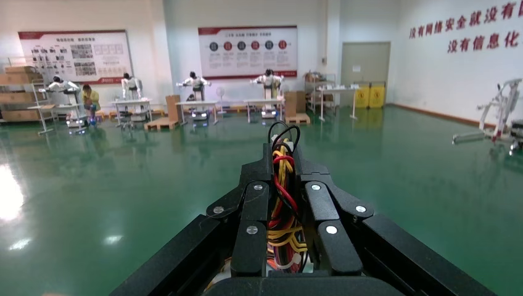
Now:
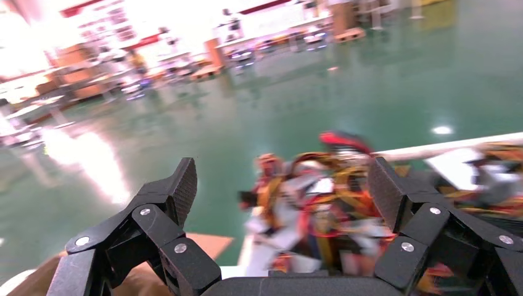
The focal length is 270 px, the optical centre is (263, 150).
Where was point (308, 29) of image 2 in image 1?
[265, 105]
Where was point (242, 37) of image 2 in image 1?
[203, 99]
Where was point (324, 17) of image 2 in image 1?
[279, 99]
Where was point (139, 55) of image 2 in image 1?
[94, 92]
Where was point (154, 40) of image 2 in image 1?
[114, 82]
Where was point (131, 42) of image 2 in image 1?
[88, 78]
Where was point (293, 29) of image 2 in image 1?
[251, 102]
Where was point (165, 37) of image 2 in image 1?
[127, 82]
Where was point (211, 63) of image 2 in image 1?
[168, 116]
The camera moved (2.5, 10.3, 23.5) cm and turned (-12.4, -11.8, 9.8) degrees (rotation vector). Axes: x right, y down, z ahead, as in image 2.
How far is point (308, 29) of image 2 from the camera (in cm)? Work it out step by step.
Match in image 1: (265, 105)
Lens distortion: small
Without the rotation = (265, 105) rotated by (12.4, 11.8, -9.8) degrees = (310, 35)
Shift in y = 35 - 29 = 6 px, too small to triangulate
Depth ≈ 728.0 cm
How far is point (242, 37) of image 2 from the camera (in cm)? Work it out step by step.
Match in image 1: (203, 99)
Lens distortion: small
Without the rotation = (203, 99) rotated by (12.4, 11.8, -9.8) degrees = (244, 44)
Shift in y = 44 - 37 = 7 px, too small to triangulate
Depth ≈ 710.1 cm
